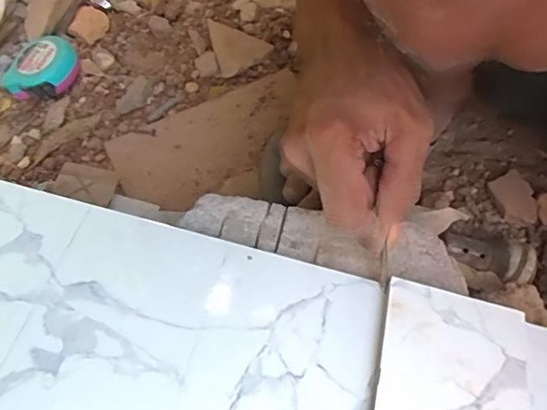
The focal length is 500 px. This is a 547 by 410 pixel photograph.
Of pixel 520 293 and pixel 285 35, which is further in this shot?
pixel 285 35

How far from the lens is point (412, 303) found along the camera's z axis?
28.1 centimetres

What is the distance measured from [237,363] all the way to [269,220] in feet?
0.299

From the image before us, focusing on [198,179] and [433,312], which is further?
[198,179]

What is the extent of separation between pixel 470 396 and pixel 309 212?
13.0cm

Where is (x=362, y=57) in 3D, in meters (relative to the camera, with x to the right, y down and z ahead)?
(0.048, -0.081, 0.273)

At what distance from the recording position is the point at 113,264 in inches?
11.59

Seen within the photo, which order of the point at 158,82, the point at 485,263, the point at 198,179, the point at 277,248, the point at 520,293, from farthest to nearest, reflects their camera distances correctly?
the point at 158,82
the point at 198,179
the point at 485,263
the point at 520,293
the point at 277,248

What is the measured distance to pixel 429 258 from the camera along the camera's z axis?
0.318 m

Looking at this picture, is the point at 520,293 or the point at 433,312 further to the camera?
the point at 520,293

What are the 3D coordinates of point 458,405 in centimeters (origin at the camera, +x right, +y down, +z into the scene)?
(8.6, 9.2, 25.7)

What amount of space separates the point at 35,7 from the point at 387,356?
502mm

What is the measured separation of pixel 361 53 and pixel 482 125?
0.261 metres

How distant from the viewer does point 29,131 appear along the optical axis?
46.7 centimetres

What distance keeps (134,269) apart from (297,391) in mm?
110

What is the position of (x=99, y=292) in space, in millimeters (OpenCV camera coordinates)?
(-98, 48, 284)

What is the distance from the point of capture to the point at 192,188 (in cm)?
43.8

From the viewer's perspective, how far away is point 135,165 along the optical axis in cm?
44.8

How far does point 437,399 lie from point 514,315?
65mm

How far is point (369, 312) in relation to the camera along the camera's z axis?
287 mm

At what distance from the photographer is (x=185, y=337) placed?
0.275m

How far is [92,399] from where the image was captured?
0.258 meters

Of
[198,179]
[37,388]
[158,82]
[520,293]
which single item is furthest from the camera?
[158,82]
